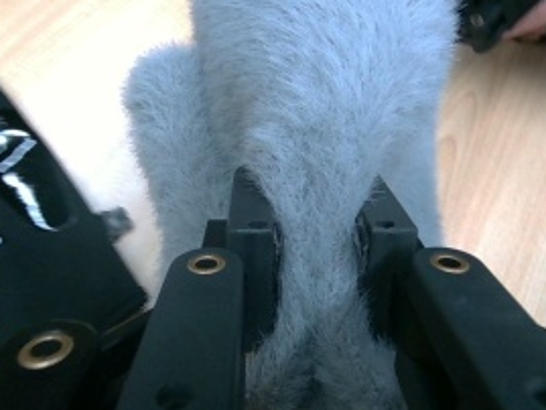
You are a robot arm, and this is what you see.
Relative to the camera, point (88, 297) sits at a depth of 17.2 cm.
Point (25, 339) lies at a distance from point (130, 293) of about 11.7 cm.
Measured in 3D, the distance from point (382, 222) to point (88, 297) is 13.1 cm.
